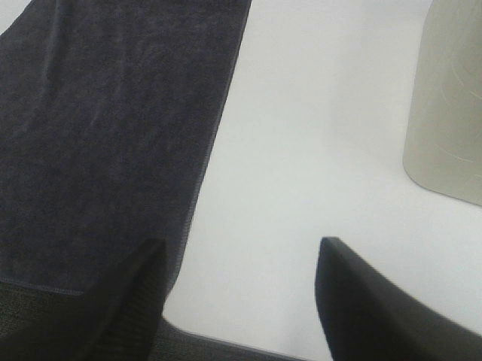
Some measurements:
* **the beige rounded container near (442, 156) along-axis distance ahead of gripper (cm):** 21.7
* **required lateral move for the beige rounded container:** right
